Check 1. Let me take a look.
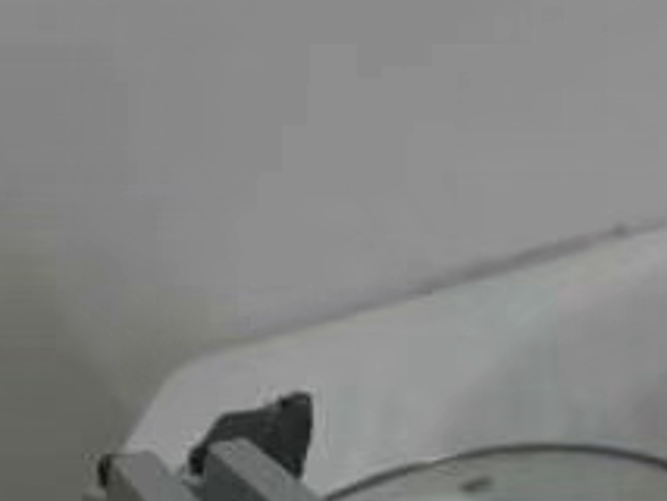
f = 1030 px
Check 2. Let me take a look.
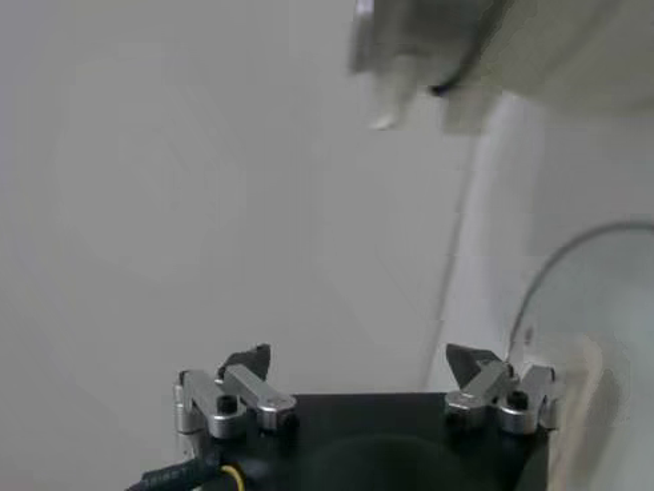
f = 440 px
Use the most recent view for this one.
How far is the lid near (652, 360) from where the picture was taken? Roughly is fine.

roughly 28 cm

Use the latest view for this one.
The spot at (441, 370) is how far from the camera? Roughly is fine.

roughly 65 cm

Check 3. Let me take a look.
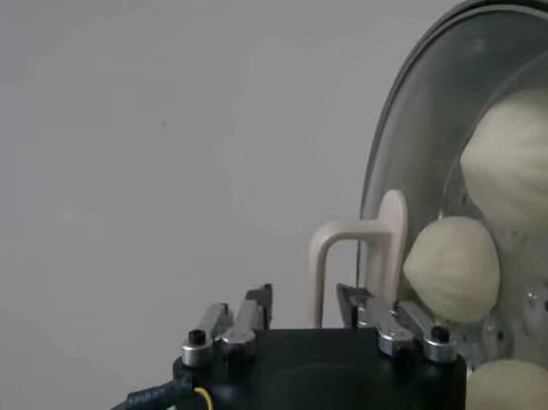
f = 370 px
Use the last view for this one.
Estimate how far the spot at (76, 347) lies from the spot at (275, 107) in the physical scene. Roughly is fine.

roughly 46 cm

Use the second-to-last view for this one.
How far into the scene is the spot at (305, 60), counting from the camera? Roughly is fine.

roughly 63 cm

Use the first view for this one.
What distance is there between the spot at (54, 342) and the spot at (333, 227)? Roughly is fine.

roughly 23 cm

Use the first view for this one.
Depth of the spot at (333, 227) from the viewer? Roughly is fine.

roughly 73 cm

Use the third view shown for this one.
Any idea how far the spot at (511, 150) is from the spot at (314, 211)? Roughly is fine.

roughly 36 cm

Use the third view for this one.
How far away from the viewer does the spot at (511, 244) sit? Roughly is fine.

roughly 23 cm

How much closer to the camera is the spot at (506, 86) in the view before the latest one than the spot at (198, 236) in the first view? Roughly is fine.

45 cm

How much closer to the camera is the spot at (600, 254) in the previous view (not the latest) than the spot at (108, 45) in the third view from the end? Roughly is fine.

36 cm

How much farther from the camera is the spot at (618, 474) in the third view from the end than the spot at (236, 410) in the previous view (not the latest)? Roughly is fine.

29 cm

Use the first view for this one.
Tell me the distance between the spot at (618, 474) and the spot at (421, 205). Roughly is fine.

roughly 30 cm

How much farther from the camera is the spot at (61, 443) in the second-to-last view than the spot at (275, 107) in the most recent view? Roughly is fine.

19 cm

